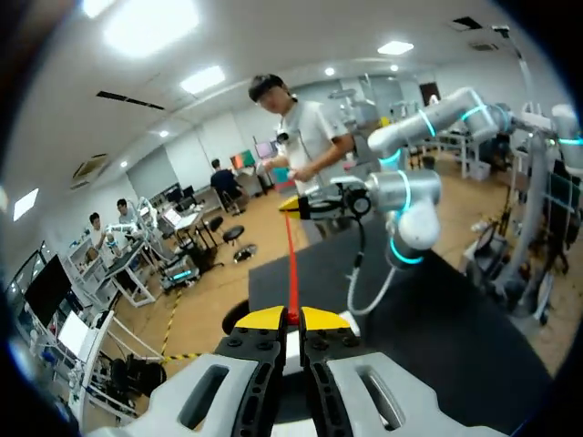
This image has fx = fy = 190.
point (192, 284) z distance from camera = 2.28 meters
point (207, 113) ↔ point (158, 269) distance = 3.59 meters
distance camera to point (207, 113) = 3.67 meters
